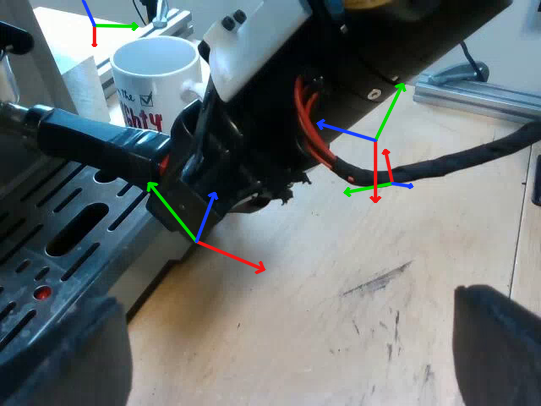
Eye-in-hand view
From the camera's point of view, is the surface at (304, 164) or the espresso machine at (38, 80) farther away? the espresso machine at (38, 80)
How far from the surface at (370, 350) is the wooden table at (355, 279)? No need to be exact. approx. 63mm
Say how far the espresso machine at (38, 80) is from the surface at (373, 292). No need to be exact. approx. 304mm
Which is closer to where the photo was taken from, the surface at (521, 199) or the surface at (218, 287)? the surface at (218, 287)
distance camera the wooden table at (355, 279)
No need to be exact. approx. 404mm
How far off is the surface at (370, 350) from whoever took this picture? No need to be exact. approx. 358mm
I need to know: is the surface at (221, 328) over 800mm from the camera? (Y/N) N
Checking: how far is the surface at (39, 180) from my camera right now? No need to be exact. approx. 399mm
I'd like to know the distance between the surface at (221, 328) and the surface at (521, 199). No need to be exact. approx. 300mm
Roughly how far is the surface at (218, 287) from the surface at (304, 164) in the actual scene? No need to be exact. approx. 191mm
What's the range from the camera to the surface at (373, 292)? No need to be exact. approx. 395mm
